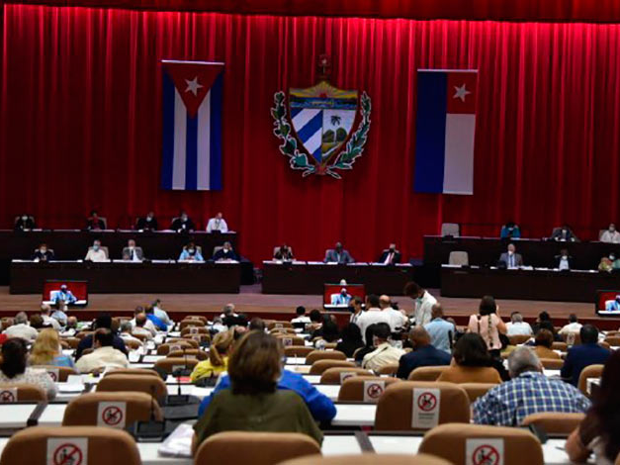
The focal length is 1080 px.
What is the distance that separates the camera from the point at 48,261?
1832 centimetres

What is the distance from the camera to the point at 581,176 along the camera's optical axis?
2326cm

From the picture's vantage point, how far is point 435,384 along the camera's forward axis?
16.6 feet

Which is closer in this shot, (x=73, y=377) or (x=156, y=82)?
(x=73, y=377)

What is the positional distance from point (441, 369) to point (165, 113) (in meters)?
16.7

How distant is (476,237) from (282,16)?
21.5 ft

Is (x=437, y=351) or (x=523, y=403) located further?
(x=437, y=351)

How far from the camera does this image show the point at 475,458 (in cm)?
362

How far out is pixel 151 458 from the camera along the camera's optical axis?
12.8ft

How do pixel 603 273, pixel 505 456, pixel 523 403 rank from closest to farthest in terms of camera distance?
pixel 505 456 → pixel 523 403 → pixel 603 273

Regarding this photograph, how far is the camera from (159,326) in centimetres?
1369

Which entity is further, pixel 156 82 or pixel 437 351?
pixel 156 82

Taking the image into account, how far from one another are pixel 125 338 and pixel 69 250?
944 centimetres

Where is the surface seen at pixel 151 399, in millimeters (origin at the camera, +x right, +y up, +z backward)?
(-672, -708, -4578)

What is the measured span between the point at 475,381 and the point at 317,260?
16.9m

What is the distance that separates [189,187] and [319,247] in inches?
123

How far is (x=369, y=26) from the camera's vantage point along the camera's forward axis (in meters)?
23.1

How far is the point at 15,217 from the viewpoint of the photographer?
22.4 meters

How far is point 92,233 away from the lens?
19.7 m

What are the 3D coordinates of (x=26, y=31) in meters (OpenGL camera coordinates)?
(-5.90, 4.18, -22.43)

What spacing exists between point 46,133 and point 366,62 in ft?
22.7

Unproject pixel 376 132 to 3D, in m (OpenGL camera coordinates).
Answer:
(1.43, 2.16, -23.17)

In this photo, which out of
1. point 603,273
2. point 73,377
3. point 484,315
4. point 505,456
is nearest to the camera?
point 505,456
